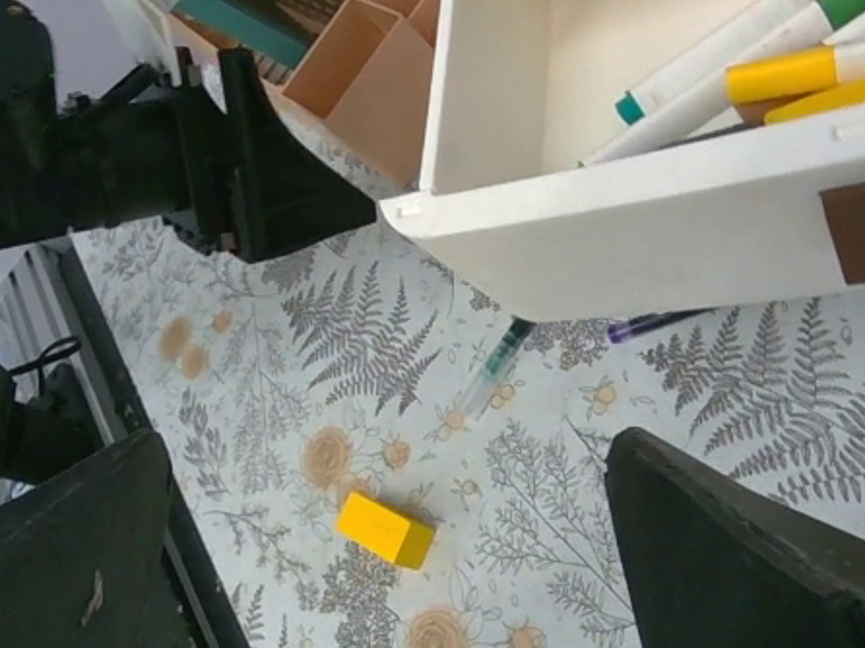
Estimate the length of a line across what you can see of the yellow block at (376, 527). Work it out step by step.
Actual span ~ 5.4 cm
Opposite edges: (342, 510), (426, 552)
Span in pixels = sqrt((426 - 342)**2 + (552 - 510)**2) = 94 px
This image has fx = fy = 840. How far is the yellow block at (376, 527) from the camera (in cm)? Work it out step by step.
Depth = focal length * actual span / span in pixels = 840 * 5.4 / 94 = 48.3 cm
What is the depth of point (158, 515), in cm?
14.2
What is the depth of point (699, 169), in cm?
20.5
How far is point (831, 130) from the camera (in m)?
0.19
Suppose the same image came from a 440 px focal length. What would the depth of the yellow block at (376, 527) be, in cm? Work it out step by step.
Depth = focal length * actual span / span in pixels = 440 * 5.4 / 94 = 25.3 cm
